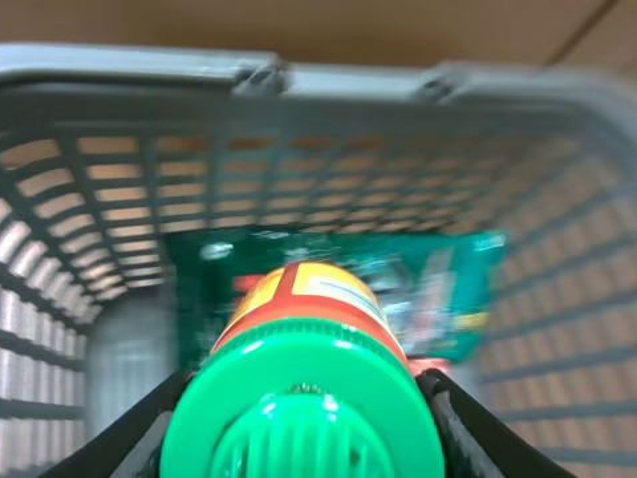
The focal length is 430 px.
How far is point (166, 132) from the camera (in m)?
0.216
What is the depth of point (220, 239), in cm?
31.4
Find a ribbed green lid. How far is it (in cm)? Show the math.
Position in the image: (301, 405)
Opposite edges: (182, 398), (422, 398)
Span in the image = 422 − 182 = 240 px
Actual span ≈ 4.0 cm
Distance from the camera = focal length × actual span ÷ span in the image = 430 × 4.0 ÷ 240 = 7.2 cm
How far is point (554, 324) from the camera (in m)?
0.344
